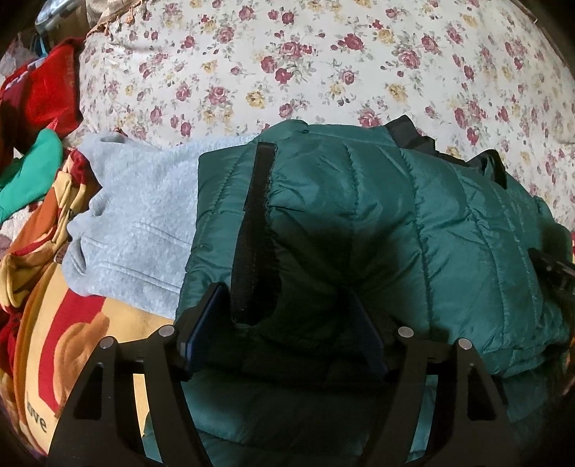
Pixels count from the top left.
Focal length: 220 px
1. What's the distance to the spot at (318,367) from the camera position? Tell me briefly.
9.8 centimetres or so.
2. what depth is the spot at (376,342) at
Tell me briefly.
It's 7.0 centimetres away.
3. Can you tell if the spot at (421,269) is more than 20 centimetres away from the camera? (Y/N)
N
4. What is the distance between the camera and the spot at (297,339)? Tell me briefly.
I'd estimate 9.9 centimetres.
